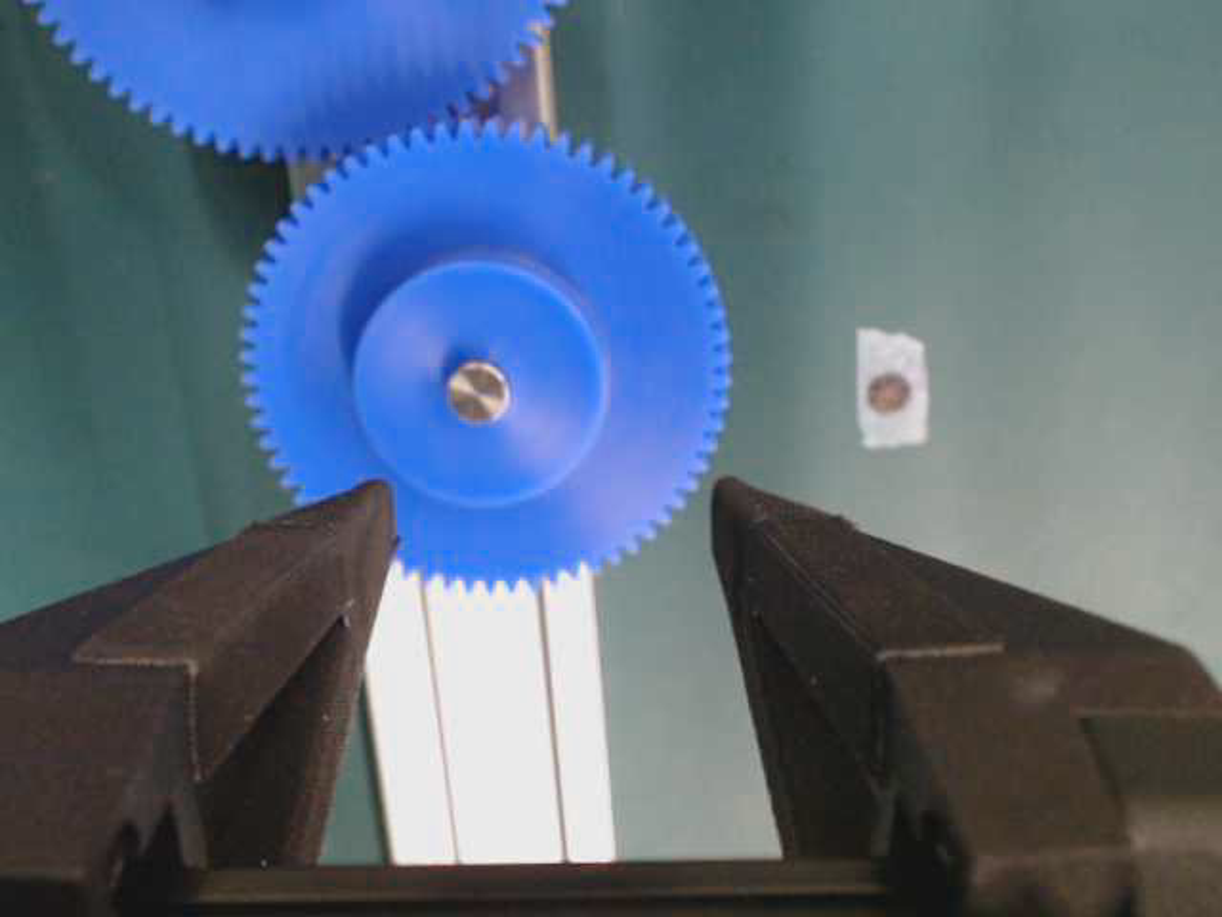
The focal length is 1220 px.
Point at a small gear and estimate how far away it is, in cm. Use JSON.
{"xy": [485, 316], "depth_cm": 24.2}
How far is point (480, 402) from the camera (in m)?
0.243
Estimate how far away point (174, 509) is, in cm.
34.4
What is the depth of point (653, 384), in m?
0.254
